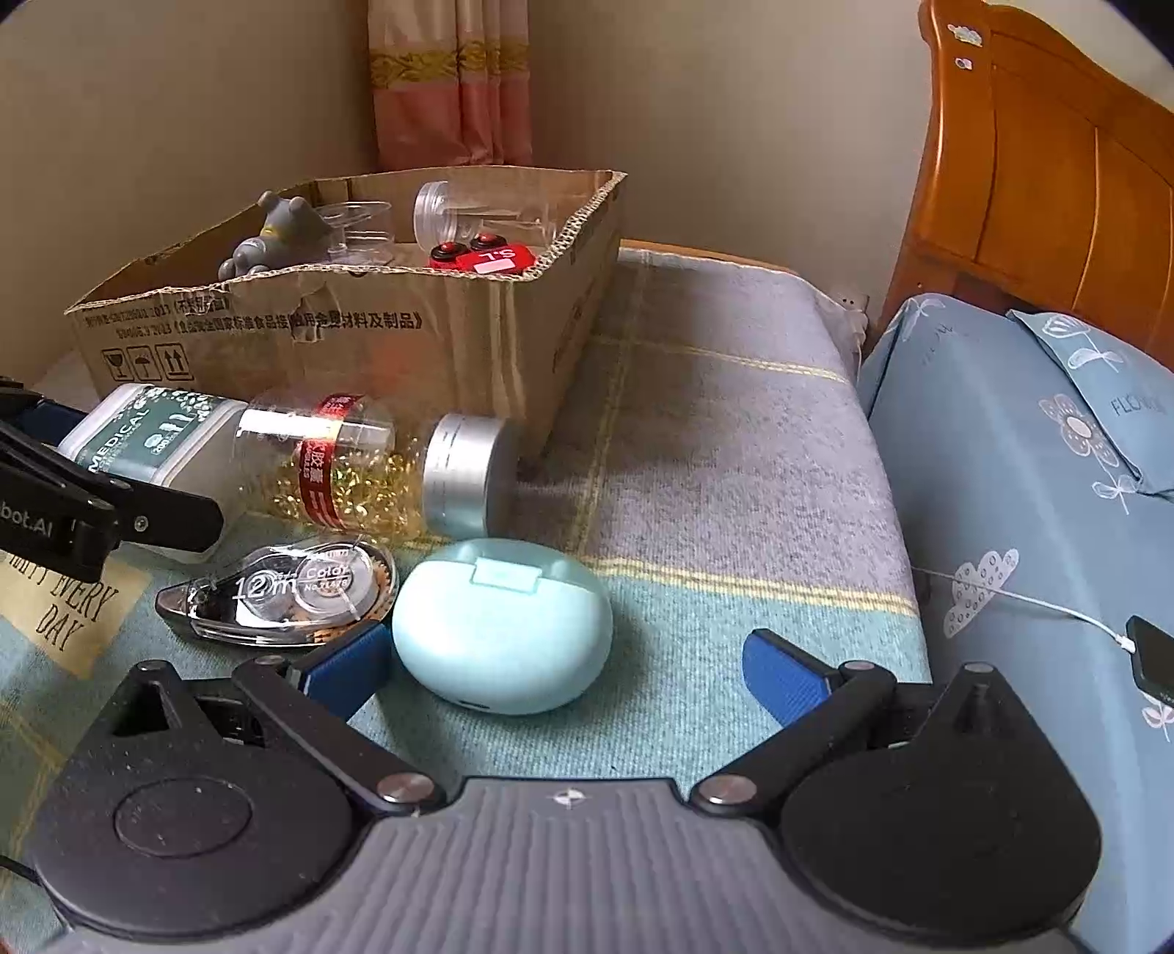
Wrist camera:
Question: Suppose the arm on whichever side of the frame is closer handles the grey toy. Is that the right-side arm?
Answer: no

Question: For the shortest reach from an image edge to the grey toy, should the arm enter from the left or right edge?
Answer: left

